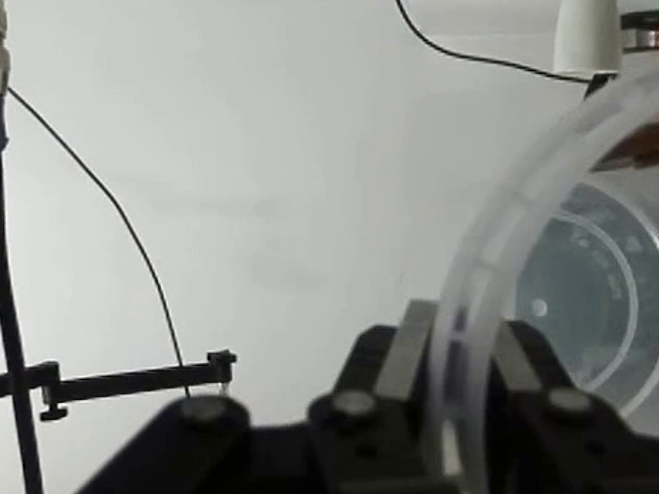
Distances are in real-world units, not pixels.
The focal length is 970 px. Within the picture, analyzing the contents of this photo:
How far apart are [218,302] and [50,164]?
0.435 m

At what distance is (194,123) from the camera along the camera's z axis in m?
1.898

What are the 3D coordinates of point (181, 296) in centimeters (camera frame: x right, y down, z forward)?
(-29.9, 10.0, 194.3)

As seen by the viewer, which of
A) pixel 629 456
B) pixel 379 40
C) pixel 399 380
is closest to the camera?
pixel 629 456

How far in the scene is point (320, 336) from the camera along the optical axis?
1955mm

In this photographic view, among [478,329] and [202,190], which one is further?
[202,190]

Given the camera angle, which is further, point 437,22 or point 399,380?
point 437,22

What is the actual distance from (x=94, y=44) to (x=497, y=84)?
2.573ft

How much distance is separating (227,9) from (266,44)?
103 mm

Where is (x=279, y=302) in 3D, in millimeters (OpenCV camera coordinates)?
(-102, 111, 1946)

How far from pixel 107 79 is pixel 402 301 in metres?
0.728

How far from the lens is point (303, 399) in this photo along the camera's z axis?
1.970 meters

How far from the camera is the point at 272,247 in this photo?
1.930 m

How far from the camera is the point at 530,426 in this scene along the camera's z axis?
0.127 m

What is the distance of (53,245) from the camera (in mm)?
1925

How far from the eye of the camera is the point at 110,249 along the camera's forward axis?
192.8 centimetres

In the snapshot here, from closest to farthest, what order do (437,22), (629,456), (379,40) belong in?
(629,456) < (437,22) < (379,40)

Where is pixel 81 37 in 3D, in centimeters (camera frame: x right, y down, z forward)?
(-48.8, -41.2, 187.7)

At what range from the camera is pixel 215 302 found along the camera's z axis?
1945 mm

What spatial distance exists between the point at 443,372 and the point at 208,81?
1787 millimetres

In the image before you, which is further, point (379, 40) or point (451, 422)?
point (379, 40)

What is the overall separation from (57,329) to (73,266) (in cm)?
13.4

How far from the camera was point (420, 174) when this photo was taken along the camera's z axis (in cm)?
191.2
